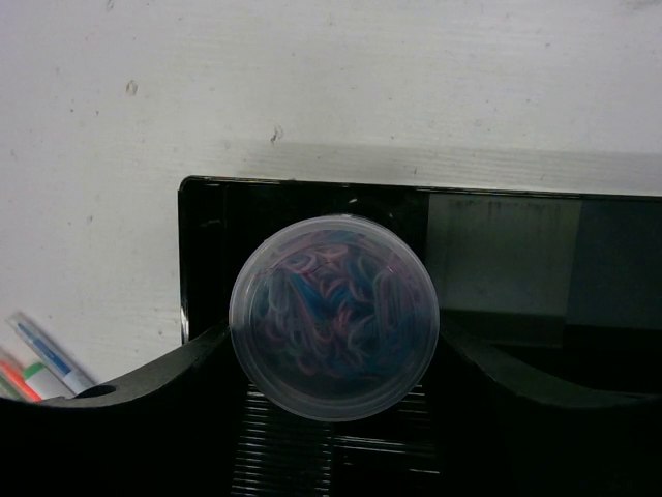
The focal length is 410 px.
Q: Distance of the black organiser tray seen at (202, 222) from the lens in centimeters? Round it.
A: Looks like 20 centimeters.
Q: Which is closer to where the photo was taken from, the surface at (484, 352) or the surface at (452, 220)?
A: The surface at (484, 352) is closer to the camera.
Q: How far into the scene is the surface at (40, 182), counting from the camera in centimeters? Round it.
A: Roughly 25 centimeters from the viewpoint.
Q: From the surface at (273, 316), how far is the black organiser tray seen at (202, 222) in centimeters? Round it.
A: ~10 centimeters
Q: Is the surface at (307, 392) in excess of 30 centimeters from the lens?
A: no
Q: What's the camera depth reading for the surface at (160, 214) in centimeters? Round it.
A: Depth: 24 centimeters.
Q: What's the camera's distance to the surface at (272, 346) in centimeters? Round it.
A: It's roughly 12 centimeters from the lens.
